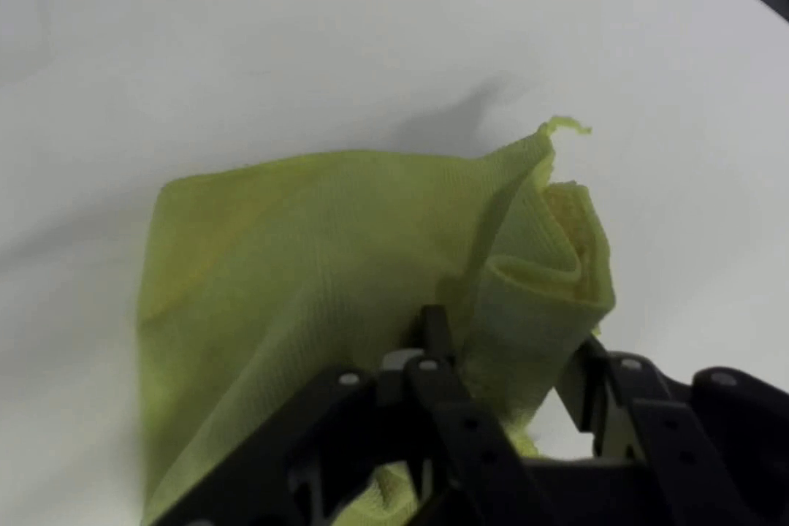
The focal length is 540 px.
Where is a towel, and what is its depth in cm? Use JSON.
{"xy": [307, 245], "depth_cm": 16.8}
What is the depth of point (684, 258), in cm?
28.5
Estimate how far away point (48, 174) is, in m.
0.175
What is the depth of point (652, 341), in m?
0.283
